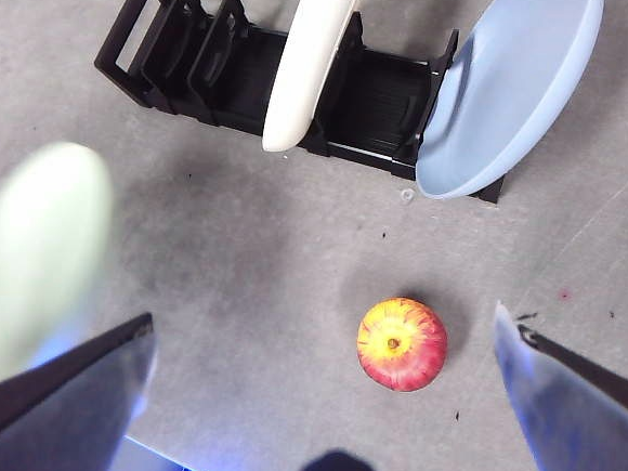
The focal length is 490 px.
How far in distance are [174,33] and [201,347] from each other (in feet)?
1.05

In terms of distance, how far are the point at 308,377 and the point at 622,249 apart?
285mm

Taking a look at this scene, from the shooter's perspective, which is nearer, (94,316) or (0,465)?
(0,465)

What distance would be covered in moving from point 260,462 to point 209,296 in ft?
1.36

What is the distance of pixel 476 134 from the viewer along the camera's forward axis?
0.39 metres

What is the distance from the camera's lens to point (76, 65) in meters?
0.60

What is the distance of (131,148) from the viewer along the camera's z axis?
543mm

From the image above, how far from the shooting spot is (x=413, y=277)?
0.43 meters

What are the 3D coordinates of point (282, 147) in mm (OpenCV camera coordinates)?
(-26, -71, 396)

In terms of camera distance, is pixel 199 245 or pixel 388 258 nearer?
pixel 388 258

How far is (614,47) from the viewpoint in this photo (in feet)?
1.44

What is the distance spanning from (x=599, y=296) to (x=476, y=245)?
103mm

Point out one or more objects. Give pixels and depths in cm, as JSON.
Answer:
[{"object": "apple", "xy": [403, 344], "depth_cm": 36.2}]

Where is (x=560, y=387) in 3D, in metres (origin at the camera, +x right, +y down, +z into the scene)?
(0.044, 0.027, 0.086)

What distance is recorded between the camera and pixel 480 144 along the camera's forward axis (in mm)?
360

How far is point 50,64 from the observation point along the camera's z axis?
0.61 meters

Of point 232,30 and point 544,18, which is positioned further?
point 232,30

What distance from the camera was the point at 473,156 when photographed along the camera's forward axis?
1.163 feet
